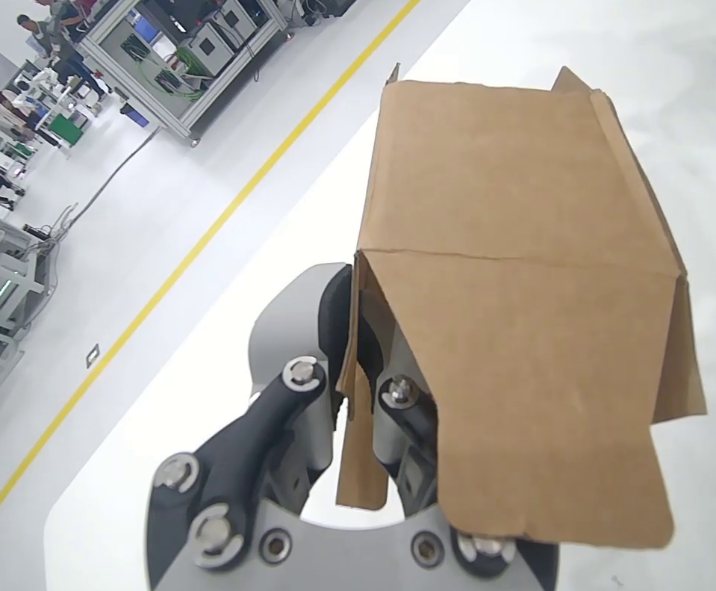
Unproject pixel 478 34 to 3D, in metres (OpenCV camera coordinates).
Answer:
(0.155, -0.336, 0.449)

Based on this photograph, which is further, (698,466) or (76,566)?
(76,566)

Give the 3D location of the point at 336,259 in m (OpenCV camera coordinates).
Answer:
(-0.024, -0.040, 0.402)

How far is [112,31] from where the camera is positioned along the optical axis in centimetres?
216.1

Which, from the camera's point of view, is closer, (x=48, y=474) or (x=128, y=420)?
(x=128, y=420)

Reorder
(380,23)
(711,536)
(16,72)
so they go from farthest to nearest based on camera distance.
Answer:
(16,72)
(380,23)
(711,536)

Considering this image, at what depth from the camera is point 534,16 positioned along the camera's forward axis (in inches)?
16.20

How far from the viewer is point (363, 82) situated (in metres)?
1.83

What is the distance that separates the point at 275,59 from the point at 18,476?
10.754 ft

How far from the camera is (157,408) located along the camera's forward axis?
44.6 cm

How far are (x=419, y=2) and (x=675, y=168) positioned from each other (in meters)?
2.28

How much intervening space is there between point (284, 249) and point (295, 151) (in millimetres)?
1588

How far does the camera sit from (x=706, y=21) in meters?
0.29

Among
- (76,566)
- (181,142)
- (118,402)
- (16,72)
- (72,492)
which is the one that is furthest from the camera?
(16,72)

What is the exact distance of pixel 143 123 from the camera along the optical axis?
364.9 centimetres

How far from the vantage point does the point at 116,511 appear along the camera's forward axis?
1.310 feet

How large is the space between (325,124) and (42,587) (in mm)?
2594

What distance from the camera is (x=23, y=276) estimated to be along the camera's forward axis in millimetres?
2884

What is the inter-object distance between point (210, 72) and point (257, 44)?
1.379 feet

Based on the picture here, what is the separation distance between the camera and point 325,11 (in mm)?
2448

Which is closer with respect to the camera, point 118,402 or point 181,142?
point 118,402

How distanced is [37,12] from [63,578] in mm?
8093

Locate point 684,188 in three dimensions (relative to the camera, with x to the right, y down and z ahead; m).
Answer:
(0.237, -0.077, 0.249)
